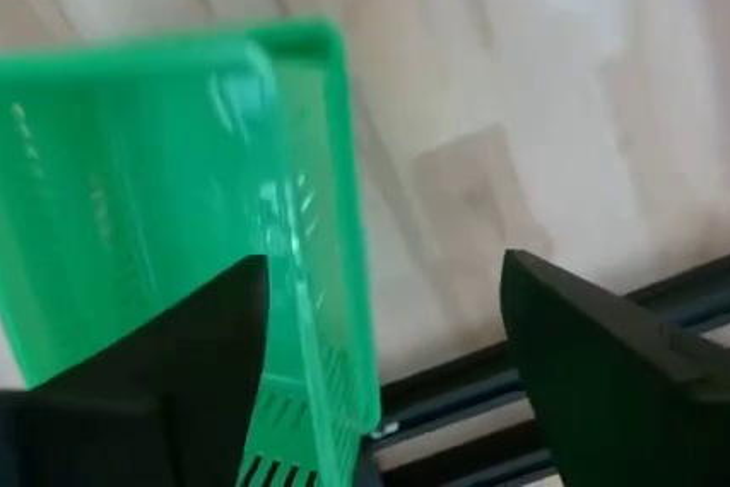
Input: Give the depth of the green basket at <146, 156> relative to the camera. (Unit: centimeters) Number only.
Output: 22.8
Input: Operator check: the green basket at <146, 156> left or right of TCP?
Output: left
